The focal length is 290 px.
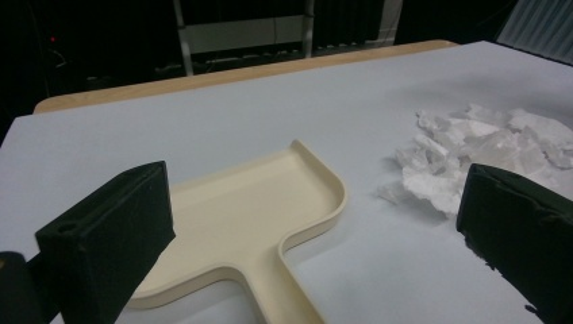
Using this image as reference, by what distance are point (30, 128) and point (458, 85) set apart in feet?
1.789

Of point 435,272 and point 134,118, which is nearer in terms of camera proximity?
point 435,272

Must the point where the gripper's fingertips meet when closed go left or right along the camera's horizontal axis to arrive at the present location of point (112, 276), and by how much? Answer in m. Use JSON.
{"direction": "left", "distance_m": 0.048}

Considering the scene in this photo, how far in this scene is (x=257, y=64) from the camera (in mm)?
2098

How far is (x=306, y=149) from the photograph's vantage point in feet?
0.873

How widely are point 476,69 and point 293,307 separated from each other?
504 millimetres

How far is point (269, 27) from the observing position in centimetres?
172.1

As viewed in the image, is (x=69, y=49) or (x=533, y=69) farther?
(x=69, y=49)

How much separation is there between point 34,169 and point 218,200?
0.574 feet

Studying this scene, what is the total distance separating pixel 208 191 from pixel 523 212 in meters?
0.214

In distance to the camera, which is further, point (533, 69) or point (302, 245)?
point (533, 69)

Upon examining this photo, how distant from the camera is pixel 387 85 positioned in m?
0.420

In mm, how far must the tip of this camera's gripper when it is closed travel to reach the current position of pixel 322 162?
138

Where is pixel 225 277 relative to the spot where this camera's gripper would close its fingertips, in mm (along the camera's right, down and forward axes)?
(-47, 63, 66)

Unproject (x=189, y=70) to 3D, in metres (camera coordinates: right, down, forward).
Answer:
(-0.543, -0.514, 1.640)

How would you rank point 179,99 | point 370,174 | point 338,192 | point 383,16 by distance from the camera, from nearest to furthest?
point 338,192 < point 370,174 < point 179,99 < point 383,16

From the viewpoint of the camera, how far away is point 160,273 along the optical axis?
7.22 inches

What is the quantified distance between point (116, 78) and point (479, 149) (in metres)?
1.919

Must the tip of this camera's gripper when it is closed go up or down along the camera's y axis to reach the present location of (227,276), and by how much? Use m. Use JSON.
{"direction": "down", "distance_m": 0.062}

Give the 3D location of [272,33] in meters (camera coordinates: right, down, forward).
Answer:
(-0.086, -0.773, 1.746)

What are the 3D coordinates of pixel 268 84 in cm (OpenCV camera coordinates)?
(-2.6, -11.1, 41.7)

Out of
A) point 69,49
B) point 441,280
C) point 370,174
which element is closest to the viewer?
point 441,280

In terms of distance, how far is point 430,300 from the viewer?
0.568 feet

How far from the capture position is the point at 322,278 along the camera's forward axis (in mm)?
183

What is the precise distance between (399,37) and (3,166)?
1.619 m

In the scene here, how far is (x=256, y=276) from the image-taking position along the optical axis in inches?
7.22

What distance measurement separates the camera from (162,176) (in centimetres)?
8.1
